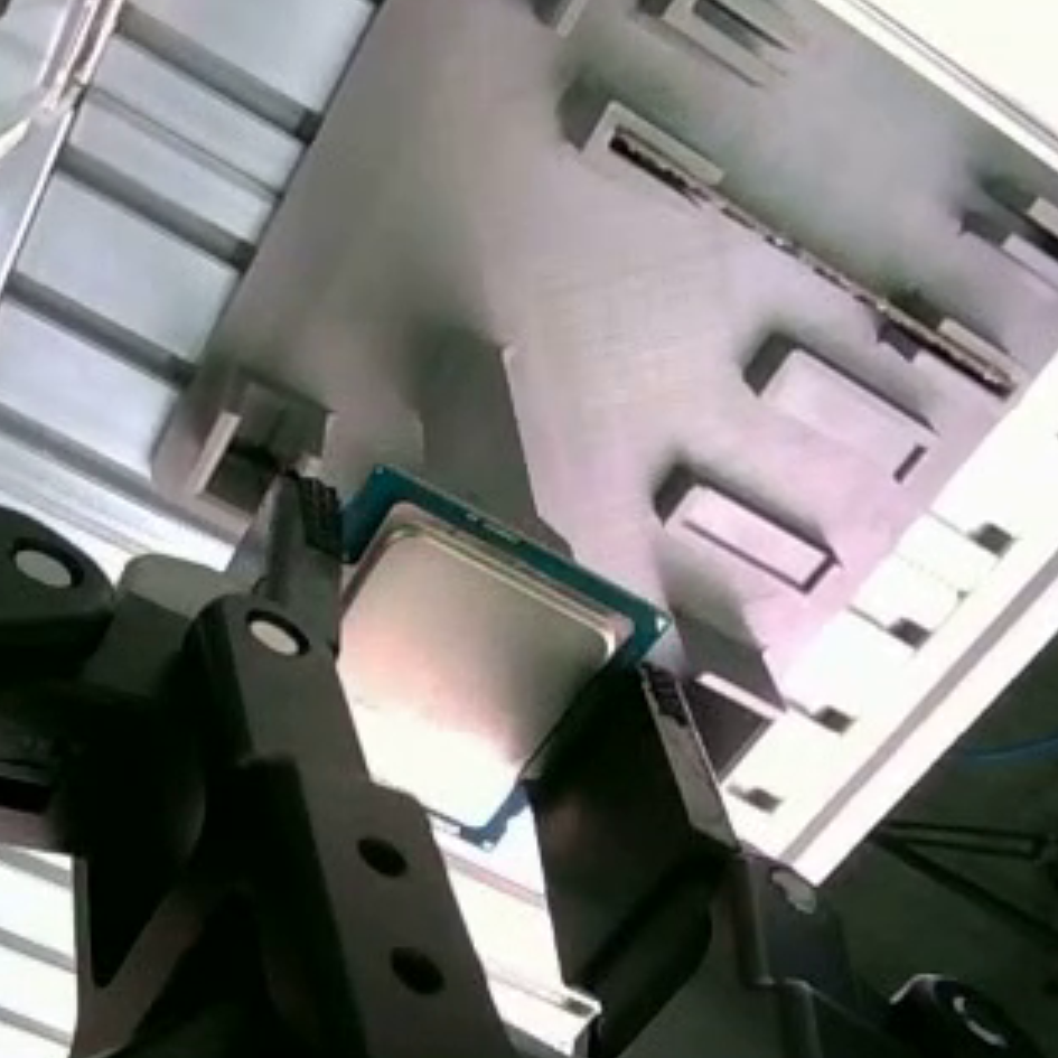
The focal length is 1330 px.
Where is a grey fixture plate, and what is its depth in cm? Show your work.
Position in the image: (445, 209)
Edges: (314, 144), (953, 473)
Size in the image = sqrt((953 - 314)^2 + (473 - 144)^2) = 719 px
Actual size ≈ 21.4 cm
Distance = focal length * actual size / size in the image = 1330 * 21.4 / 719 = 39.6 cm
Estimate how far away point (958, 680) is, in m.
0.46
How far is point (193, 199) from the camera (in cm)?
37.3
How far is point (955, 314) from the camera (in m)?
0.38
